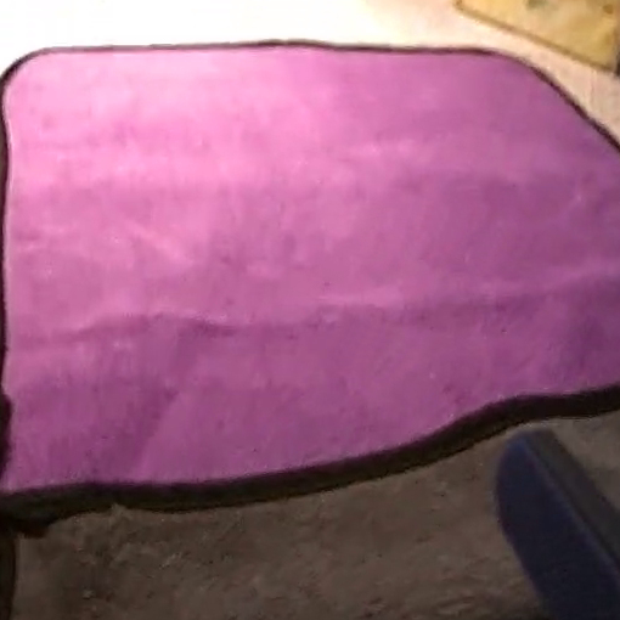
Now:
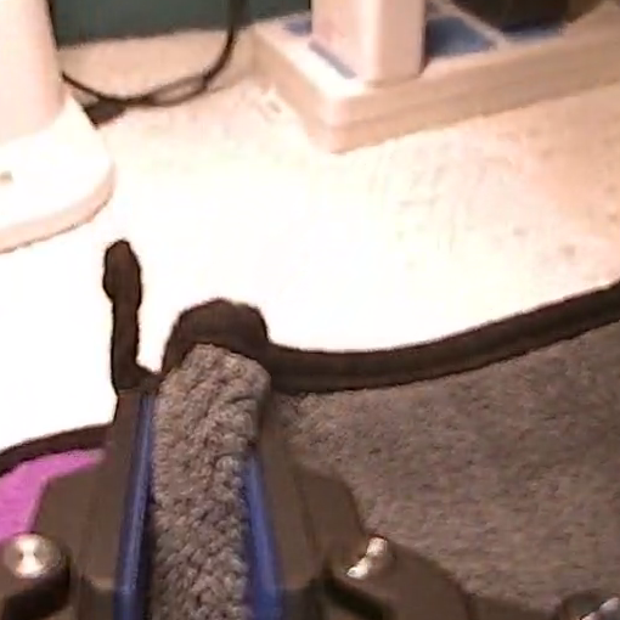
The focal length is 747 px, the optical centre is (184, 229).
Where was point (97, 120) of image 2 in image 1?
out of view
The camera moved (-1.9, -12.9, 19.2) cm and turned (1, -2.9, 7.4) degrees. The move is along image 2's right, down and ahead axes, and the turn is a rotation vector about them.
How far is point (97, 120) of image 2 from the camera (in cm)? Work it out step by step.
Same point in image 1: out of view, so can't triangulate
Estimated depth ≈ 29.2 cm
